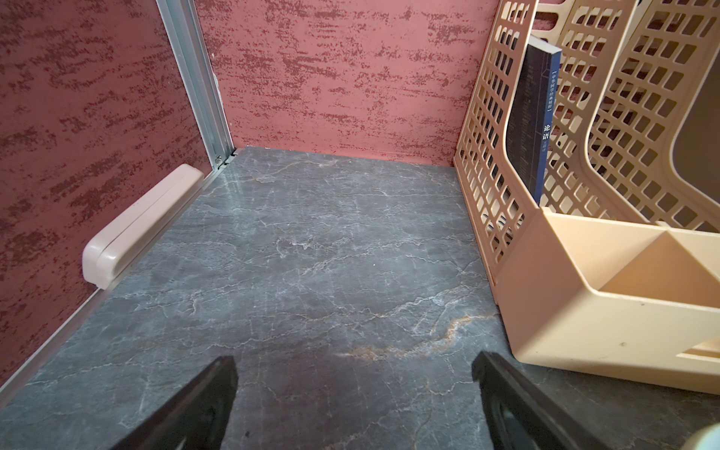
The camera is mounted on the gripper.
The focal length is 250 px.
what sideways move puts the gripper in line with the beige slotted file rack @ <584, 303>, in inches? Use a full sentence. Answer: To be in line with the beige slotted file rack @ <584, 303>, the fingertips should slide 5.0 in to the right.
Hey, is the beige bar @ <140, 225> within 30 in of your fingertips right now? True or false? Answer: True
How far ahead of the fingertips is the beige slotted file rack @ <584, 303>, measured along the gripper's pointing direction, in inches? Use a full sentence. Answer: The forward offset of the beige slotted file rack @ <584, 303> from the gripper's fingertips along the approach axis is 1.8 in.
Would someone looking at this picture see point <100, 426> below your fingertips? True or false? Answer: True.
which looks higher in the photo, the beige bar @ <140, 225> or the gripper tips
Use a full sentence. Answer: In the photo, the beige bar @ <140, 225> appears higher than the gripper tips.
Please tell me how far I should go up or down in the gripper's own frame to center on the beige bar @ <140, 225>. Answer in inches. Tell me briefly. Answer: Move the gripper 1.5 in down.
